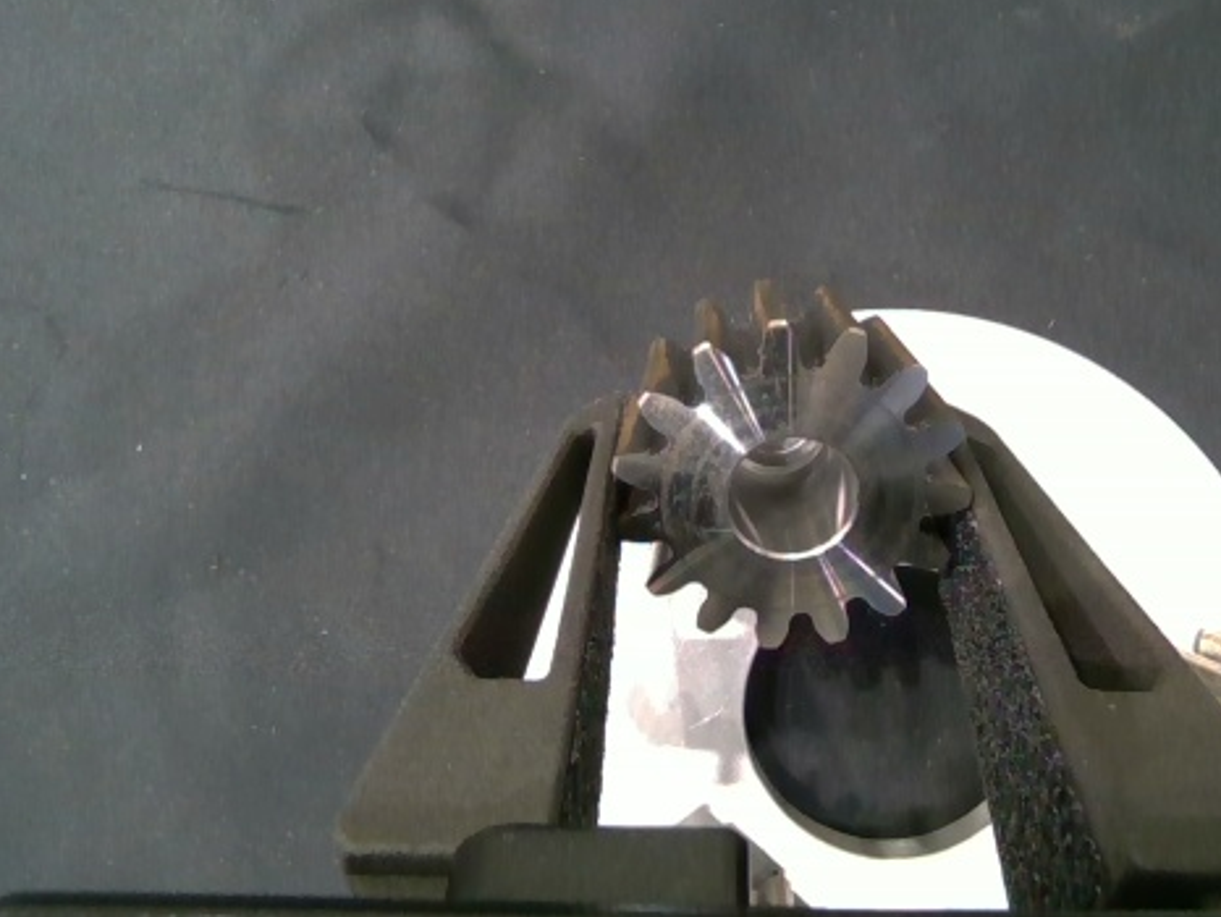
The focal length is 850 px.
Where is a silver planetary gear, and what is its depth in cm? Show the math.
Position in the image: (826, 520)
Edge pixels: (661, 527), (961, 431)
Apparent size = √((961 − 661)² + (527 − 431)²) = 315 px
Real size ≈ 3.7 cm
Depth = focal length × real size / apparent size = 850 × 3.7 / 315 = 10.0 cm
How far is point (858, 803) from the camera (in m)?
0.153
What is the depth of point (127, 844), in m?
0.157
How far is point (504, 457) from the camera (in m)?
0.155
